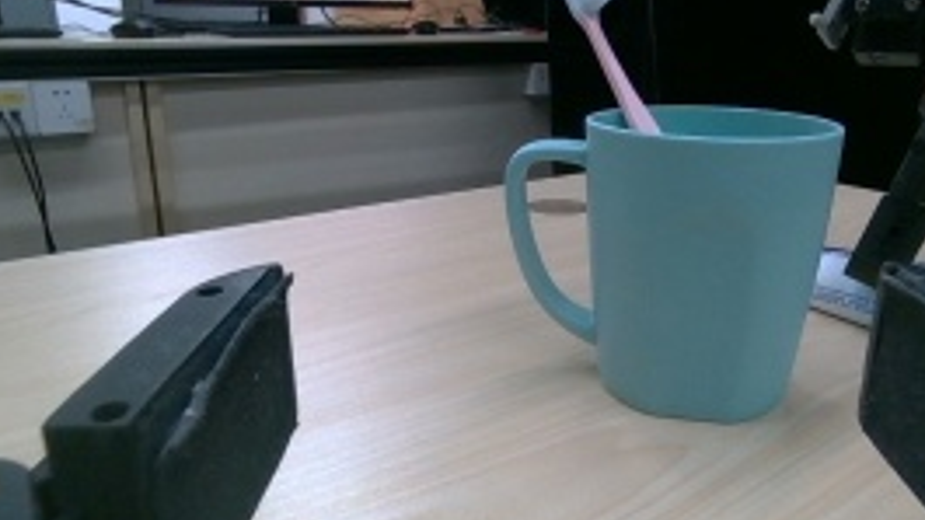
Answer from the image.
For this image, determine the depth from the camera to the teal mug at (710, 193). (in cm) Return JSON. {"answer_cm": 23.2}
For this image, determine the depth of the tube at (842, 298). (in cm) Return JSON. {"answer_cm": 34.6}
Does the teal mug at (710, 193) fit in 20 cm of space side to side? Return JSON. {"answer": true}
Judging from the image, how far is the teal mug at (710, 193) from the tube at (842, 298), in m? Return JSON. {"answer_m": 0.151}
